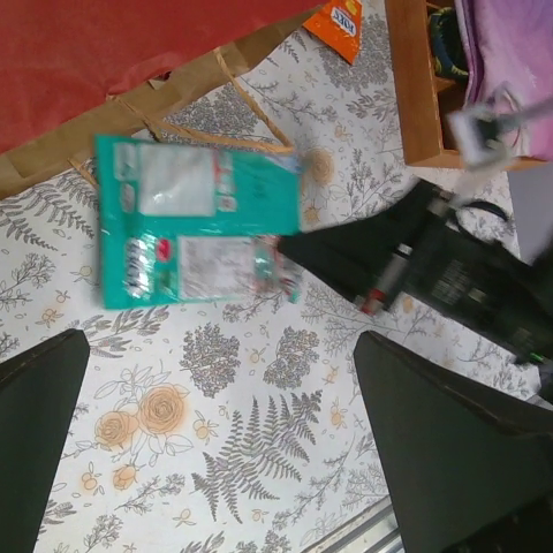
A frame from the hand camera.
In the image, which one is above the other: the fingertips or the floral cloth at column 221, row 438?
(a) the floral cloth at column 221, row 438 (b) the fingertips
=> b
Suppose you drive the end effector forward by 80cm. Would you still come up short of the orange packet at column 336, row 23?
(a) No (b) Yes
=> a
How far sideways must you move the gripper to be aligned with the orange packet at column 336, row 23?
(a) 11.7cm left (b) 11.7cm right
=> b
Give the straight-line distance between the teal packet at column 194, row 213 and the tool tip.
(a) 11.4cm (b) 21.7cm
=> b
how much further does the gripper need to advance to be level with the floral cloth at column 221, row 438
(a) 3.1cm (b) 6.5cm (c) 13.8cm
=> b
